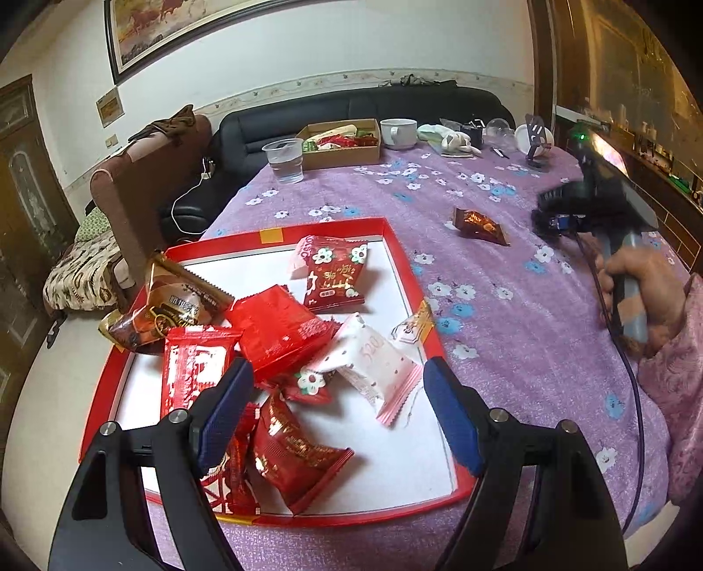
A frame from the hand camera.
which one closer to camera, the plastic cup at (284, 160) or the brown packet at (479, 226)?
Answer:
I'd say the brown packet.
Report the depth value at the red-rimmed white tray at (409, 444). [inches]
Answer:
The depth is 5.6 in.
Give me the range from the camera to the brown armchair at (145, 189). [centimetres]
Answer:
100.1 cm or so.
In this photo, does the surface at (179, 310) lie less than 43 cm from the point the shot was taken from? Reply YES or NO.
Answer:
YES.
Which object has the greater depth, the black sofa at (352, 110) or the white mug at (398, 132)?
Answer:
The black sofa sits farther back.
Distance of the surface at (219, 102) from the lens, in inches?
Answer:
It's 55.8 in away.
